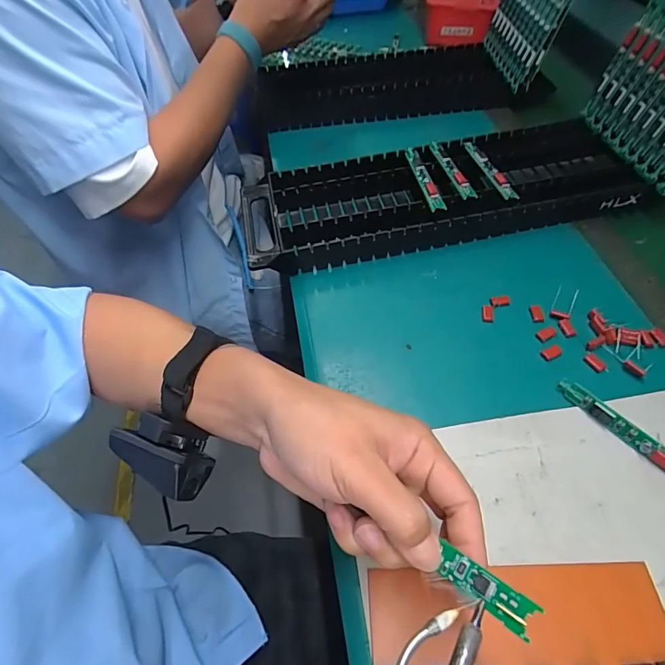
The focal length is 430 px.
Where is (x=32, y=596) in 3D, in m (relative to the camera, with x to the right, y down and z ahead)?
(-0.169, 0.149, 0.244)

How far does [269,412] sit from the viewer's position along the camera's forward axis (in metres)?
0.231

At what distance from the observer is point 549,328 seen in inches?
14.88

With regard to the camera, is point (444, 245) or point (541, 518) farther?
point (444, 245)

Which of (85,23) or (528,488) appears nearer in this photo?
(528,488)

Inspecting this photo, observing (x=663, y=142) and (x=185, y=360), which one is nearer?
(x=185, y=360)

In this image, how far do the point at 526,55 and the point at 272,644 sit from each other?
2.430 ft

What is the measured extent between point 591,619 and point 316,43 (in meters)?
0.854

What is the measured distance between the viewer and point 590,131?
1.673ft

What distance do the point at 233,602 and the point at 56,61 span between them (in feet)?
1.735

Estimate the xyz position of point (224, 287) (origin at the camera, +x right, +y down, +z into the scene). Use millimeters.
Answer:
(-173, -72, 691)

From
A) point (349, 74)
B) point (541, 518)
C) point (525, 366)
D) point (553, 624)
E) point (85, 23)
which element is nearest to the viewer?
point (553, 624)

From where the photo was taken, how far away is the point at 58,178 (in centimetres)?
43.3

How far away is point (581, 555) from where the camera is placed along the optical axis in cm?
27.5

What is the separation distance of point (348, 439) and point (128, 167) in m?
0.398

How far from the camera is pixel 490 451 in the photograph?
0.319 metres

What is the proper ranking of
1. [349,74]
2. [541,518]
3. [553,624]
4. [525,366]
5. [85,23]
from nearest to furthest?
[553,624] → [541,518] → [525,366] → [85,23] → [349,74]

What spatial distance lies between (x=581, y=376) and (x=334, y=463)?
249 mm

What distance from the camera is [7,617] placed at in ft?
0.739

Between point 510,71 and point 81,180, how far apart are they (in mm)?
554

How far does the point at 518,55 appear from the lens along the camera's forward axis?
22.53 inches

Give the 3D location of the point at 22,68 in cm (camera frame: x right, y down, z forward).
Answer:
(-27.3, -23.2, 37.9)

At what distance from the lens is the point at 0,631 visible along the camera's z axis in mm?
220
